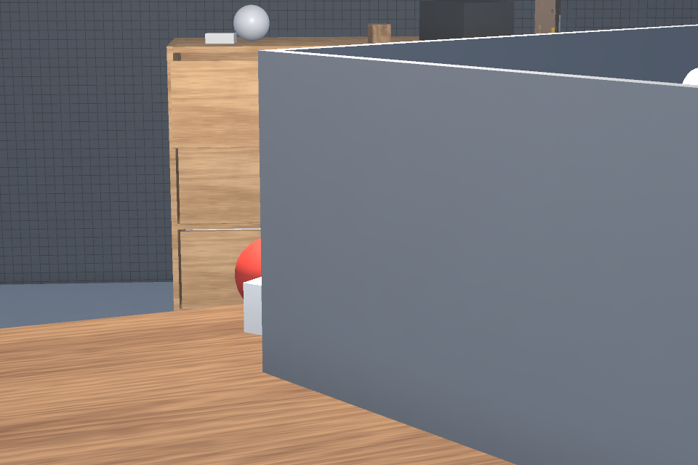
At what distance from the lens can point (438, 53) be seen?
1.02 meters

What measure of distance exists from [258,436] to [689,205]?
11.90 inches

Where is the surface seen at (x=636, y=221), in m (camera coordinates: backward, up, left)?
(-0.708, 0.005, -0.144)

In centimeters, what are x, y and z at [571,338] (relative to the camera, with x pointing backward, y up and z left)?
(-75.1, -5.7, -11.9)

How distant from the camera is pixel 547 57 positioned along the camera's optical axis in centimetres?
109.6

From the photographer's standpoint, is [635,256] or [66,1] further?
[66,1]

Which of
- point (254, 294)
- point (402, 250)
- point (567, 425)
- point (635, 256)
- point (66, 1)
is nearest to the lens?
point (635, 256)

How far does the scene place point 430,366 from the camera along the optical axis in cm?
83.9

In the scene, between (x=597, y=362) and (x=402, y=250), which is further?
(x=402, y=250)

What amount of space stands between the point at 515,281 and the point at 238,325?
0.36m

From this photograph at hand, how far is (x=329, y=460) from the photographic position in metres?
0.80

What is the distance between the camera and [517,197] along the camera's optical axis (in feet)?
2.52

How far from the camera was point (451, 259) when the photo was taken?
32.03 inches

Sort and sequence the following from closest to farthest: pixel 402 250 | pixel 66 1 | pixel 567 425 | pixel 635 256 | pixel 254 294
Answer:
pixel 635 256 < pixel 567 425 < pixel 402 250 < pixel 254 294 < pixel 66 1

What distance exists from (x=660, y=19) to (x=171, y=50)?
2089 mm

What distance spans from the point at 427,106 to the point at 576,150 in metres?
0.11

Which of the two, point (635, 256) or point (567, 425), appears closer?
point (635, 256)

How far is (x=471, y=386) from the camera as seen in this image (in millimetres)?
814

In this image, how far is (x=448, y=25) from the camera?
100.93 inches

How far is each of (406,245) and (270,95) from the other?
15.4cm

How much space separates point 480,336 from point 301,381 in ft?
0.58

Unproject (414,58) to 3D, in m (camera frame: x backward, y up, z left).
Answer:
(-1.004, 0.124, -0.047)

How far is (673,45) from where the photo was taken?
119.8 centimetres
